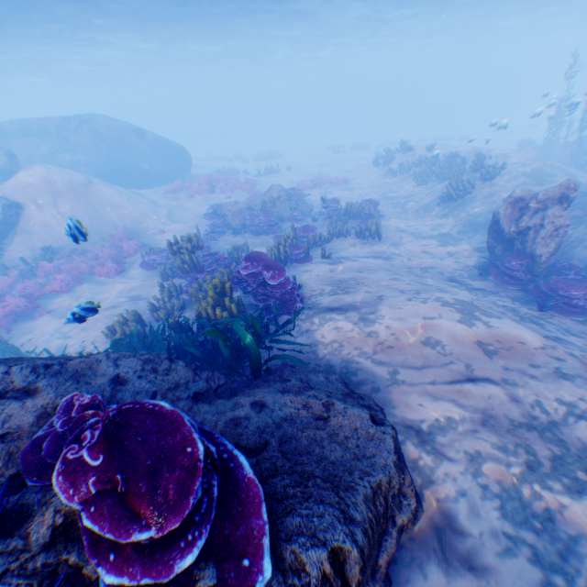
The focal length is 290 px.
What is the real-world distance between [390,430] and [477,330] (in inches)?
142

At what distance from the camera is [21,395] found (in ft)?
9.57

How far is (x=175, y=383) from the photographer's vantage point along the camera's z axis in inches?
145

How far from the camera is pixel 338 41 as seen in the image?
40781 millimetres

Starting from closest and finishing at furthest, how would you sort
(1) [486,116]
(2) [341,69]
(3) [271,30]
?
1. (3) [271,30]
2. (1) [486,116]
3. (2) [341,69]

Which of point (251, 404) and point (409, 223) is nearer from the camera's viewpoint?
point (251, 404)

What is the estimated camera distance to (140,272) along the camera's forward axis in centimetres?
1309

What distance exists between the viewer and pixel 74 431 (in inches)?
101

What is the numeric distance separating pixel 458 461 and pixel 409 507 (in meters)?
0.98

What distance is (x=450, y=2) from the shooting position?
28406mm

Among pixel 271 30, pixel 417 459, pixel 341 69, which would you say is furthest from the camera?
pixel 341 69

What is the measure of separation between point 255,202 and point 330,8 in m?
23.4

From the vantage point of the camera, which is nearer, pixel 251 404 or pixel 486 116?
pixel 251 404

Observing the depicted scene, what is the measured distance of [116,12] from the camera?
2181 cm

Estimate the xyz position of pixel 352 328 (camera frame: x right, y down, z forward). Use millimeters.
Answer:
(1224, 731, 6074)

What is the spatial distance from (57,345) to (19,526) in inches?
359

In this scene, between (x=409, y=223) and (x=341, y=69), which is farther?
(x=341, y=69)

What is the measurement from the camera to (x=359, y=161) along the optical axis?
31.2 meters

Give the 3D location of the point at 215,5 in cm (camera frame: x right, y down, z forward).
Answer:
(-600, -2224, 2270)

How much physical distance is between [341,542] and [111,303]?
1168 centimetres

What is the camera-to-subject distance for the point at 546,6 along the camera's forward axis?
3425cm

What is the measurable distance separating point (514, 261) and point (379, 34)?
148 ft

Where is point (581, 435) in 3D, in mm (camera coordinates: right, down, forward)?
(3664, 1800, 3729)
